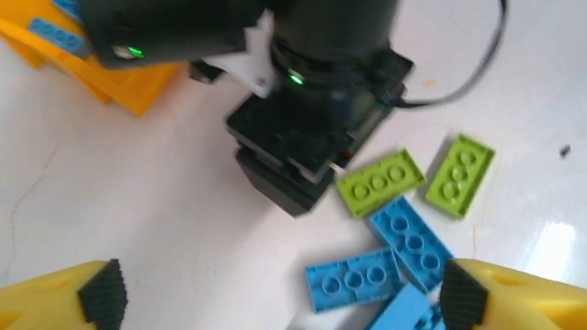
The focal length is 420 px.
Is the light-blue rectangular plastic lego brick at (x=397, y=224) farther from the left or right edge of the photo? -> left
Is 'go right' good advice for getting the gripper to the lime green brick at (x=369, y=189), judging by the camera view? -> yes
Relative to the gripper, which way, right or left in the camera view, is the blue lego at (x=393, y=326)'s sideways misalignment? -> right
